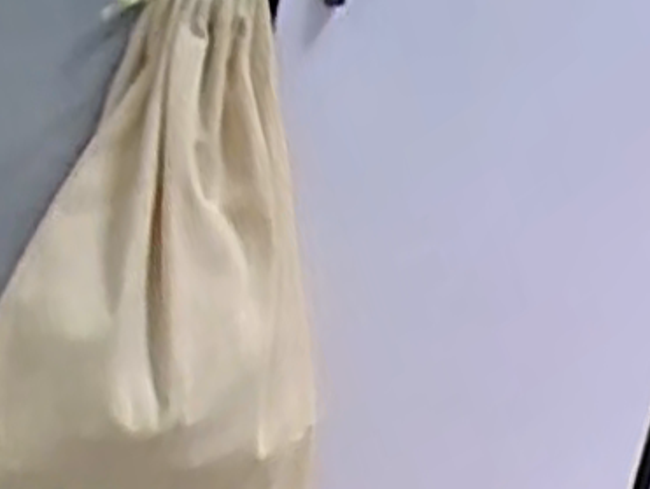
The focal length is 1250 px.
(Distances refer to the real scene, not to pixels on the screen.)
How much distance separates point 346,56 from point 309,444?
0.274 metres

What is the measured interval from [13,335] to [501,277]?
0.417 m

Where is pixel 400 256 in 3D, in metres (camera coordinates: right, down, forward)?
(0.057, 0.009, 0.951)

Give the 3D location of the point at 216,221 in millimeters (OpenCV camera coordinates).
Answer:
(-70, -15, 802)

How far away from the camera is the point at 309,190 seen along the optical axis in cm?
85.6

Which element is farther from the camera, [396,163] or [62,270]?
[396,163]

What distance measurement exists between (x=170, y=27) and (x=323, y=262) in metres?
0.200

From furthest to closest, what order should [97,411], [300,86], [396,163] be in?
1. [396,163]
2. [300,86]
3. [97,411]

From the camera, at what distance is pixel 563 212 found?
3.366ft

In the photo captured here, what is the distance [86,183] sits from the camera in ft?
2.587

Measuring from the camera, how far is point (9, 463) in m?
0.762

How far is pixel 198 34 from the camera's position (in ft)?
2.587

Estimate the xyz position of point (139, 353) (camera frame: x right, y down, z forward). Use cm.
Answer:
(-11.6, 6.8, 77.2)

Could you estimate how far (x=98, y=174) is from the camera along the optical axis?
31.04 inches

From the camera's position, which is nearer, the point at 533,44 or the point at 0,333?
the point at 0,333

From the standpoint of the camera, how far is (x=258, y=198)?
2.689 feet

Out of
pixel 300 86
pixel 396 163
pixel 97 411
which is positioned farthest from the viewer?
pixel 396 163

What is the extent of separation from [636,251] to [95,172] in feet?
1.594

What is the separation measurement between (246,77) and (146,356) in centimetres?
19.1

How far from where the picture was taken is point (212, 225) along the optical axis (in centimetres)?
80.1

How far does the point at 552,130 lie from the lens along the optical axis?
3.229 ft

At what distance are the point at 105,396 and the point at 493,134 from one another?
14.72 inches
